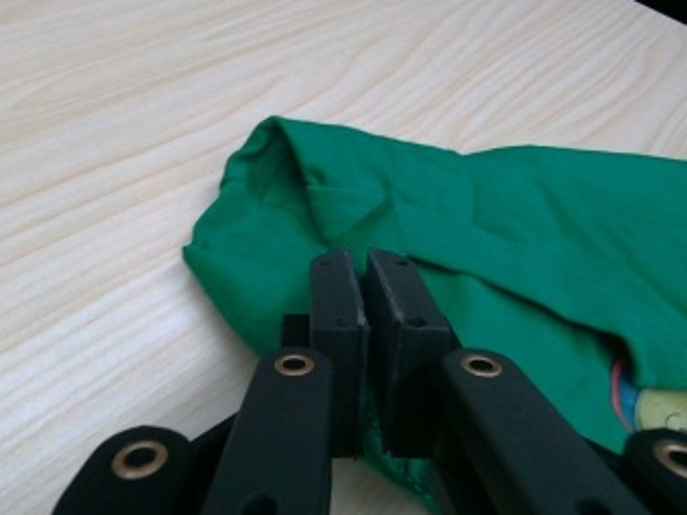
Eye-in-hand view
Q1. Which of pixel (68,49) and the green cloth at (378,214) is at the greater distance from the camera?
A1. pixel (68,49)

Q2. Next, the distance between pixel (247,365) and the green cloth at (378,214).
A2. 2.9 inches

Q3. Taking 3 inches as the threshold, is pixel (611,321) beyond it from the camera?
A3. yes

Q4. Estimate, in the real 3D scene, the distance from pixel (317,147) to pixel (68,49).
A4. 5.6 inches

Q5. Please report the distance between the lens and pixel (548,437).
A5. 2.3 inches

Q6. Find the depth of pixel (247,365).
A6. 5.5 inches

